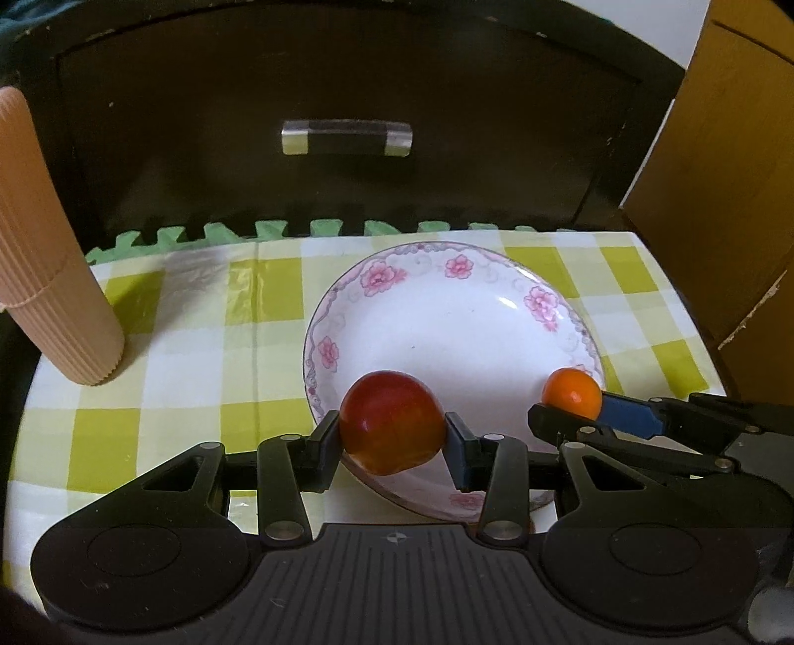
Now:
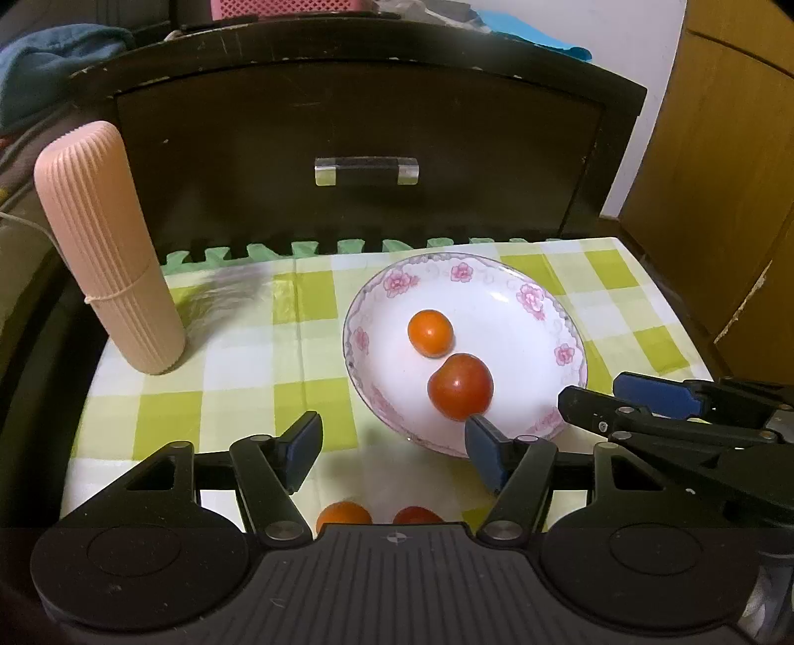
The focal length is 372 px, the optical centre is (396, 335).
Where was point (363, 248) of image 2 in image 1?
[340, 231]
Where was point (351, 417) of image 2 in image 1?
hidden
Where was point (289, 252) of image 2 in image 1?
[252, 233]
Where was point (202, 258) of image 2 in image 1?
[154, 240]
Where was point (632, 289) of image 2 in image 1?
[651, 294]
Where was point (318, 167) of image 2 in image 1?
[286, 132]
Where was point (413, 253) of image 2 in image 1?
[401, 240]
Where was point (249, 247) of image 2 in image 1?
[207, 227]
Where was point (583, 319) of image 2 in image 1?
[599, 329]
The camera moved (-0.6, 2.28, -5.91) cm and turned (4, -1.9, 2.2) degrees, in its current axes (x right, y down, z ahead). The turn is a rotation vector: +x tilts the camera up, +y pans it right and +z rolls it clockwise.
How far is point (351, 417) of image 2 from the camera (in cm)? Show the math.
Same point in image 1: hidden, so can't triangulate
Depth: about 25.4 cm
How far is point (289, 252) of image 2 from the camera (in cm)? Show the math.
Same point in image 1: (252, 233)
Lens distortion: too large to triangulate
Depth: about 36.7 cm
